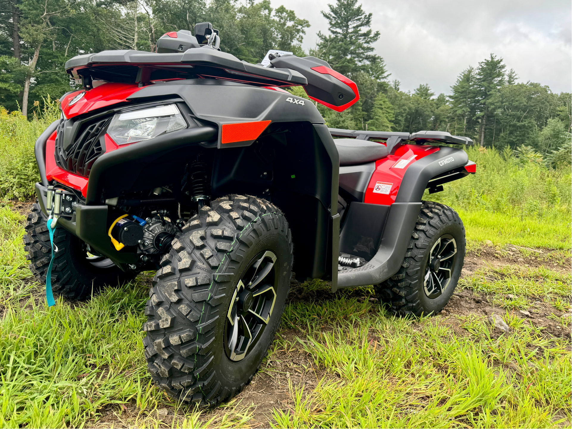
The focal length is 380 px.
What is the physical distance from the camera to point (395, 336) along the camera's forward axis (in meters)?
2.07

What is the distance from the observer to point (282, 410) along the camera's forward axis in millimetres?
1490

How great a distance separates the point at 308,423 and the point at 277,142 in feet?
3.80

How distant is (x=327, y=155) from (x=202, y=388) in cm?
104

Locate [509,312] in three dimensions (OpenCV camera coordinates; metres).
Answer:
(1.60, 0.70, 2.72)

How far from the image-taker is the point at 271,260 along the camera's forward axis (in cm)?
160

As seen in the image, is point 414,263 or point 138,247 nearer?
point 138,247

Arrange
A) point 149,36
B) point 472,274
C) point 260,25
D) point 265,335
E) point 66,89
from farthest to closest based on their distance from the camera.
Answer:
point 260,25 → point 149,36 → point 66,89 → point 472,274 → point 265,335

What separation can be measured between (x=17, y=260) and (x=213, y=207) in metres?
1.96

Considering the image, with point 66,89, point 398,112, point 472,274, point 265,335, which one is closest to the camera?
point 265,335

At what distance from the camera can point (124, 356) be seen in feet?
5.37

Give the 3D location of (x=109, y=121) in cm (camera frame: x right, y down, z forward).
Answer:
(-63, -33, 135)

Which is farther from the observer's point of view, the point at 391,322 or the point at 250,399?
the point at 391,322

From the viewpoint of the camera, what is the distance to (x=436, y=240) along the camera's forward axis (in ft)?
7.87

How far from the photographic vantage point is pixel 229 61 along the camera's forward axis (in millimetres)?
1307

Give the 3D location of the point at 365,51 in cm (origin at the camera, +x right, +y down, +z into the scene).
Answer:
(798, -1643, 3834)

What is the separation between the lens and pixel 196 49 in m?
1.27

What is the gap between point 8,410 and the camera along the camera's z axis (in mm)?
1262

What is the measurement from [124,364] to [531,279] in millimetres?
3413

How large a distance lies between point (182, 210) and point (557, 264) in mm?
4085

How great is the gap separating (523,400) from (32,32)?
31.5 meters

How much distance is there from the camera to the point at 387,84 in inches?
1698

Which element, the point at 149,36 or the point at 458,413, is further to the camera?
the point at 149,36
